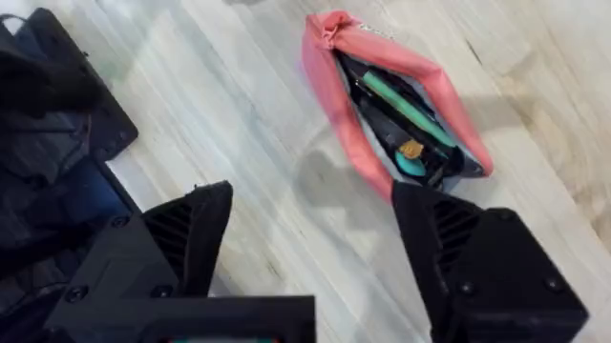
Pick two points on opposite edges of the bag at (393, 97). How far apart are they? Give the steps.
Physical size: about 10.8 cm
Edges: (334, 129), (443, 71)
Size in pixels = sqrt((443 - 334)^2 + (129 - 71)^2) = 123 px
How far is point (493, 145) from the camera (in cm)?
37.1
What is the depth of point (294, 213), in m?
0.433
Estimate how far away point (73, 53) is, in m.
0.445
